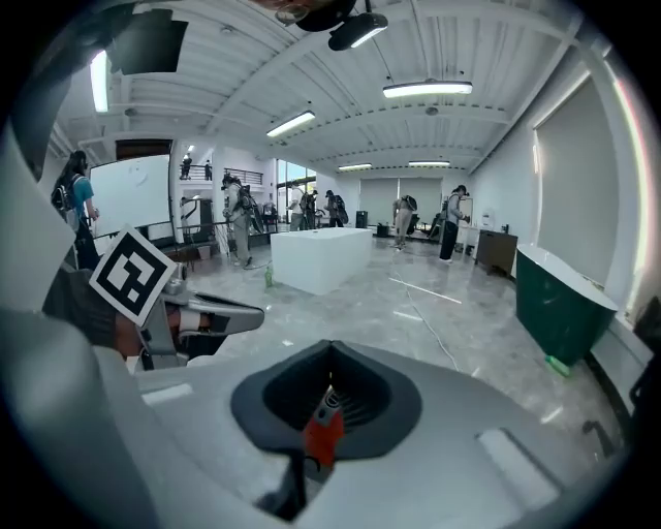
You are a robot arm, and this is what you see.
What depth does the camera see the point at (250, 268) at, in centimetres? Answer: 229
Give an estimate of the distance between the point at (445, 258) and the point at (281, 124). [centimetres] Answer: 421
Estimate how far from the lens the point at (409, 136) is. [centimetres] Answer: 300
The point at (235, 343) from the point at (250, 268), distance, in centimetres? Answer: 166
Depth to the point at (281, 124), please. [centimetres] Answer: 227
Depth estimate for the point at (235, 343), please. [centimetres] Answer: 83
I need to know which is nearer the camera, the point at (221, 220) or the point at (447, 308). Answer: point at (447, 308)
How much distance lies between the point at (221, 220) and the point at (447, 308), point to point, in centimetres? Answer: 420
